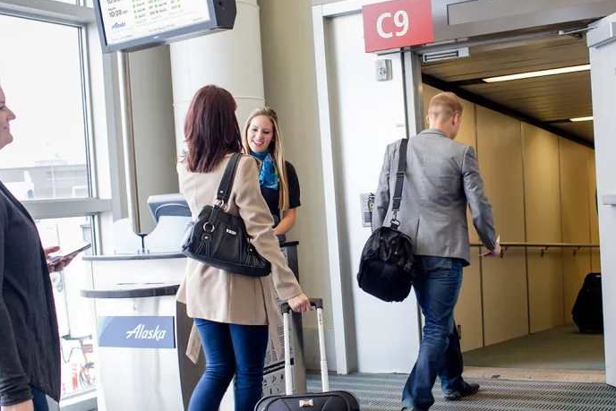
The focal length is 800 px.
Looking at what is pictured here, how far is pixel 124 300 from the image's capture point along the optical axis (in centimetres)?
379

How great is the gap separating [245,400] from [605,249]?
94.7 inches

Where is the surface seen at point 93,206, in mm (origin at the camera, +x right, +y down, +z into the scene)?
(-1412, 8, 5379)

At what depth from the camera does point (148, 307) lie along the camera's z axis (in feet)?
12.2

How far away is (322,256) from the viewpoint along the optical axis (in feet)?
18.3

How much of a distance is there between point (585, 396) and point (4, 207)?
358cm

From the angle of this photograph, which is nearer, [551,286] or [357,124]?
[357,124]

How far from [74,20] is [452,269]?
3.03 meters

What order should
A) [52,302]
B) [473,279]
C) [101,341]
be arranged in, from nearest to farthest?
[52,302] → [101,341] → [473,279]

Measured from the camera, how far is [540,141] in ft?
29.0

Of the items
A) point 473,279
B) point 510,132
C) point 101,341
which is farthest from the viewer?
point 510,132

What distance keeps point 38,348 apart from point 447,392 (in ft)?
10.1

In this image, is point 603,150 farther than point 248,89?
No

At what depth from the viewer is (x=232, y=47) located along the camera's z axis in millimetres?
5324

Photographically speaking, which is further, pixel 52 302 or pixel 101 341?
pixel 101 341

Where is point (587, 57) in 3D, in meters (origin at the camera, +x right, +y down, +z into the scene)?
(2.21, -1.17, 6.26)

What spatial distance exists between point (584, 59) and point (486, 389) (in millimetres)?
2962

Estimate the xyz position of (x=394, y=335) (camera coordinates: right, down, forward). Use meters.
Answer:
(0.57, 0.86, 5.29)

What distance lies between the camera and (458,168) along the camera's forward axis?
4.09 meters

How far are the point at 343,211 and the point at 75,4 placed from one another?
2214mm

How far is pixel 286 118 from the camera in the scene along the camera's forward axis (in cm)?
570

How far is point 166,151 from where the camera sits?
232 inches

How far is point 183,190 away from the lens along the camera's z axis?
309 cm
